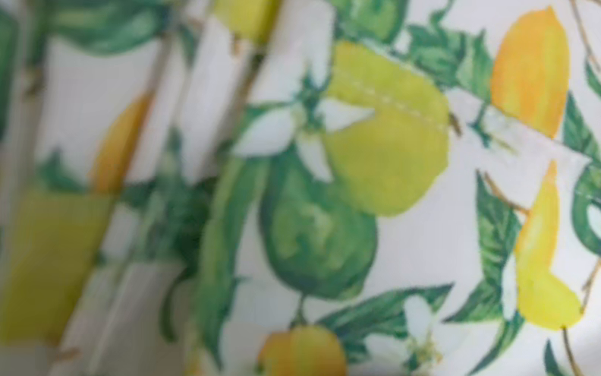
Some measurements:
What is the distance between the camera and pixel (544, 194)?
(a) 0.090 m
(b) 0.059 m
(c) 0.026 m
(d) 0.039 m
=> (a) 0.090 m
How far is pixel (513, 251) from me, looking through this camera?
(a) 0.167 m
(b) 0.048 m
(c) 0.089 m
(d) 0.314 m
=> (c) 0.089 m
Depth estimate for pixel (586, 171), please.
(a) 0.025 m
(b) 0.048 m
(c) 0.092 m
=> (c) 0.092 m
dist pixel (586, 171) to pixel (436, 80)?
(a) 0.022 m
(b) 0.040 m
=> (b) 0.040 m
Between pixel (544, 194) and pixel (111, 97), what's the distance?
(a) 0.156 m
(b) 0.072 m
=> (b) 0.072 m
